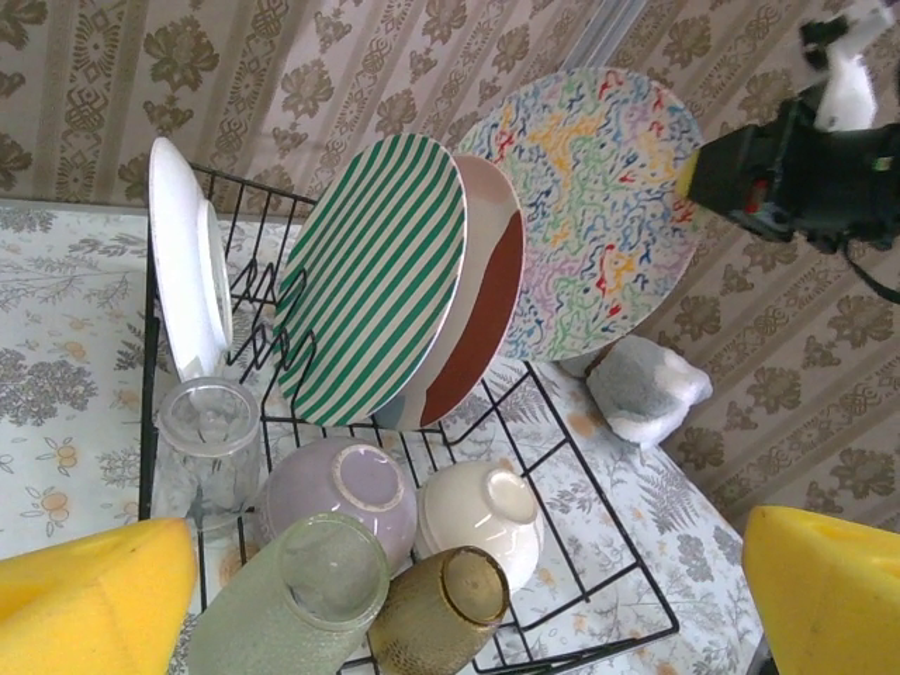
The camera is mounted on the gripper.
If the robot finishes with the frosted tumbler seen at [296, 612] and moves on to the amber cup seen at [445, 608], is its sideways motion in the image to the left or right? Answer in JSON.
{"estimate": "right"}

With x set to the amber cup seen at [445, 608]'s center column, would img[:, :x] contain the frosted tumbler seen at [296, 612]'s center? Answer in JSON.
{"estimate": "yes"}

